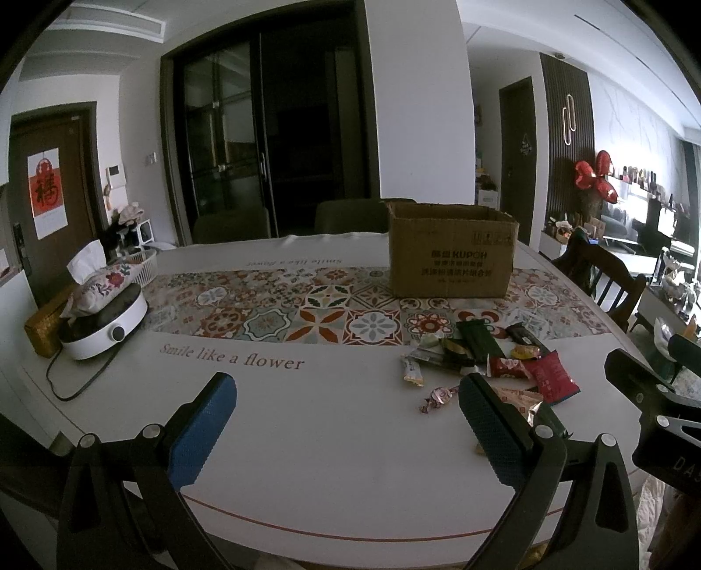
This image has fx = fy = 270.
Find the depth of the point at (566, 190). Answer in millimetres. 1866 millimetres
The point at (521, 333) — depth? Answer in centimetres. 34.7 centimetres
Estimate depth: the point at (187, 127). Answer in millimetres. 1449 millimetres
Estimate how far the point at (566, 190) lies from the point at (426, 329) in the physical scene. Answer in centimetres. 277.3 centimetres
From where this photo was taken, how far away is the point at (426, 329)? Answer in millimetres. 399 millimetres
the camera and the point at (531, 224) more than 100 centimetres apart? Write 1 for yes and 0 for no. 1
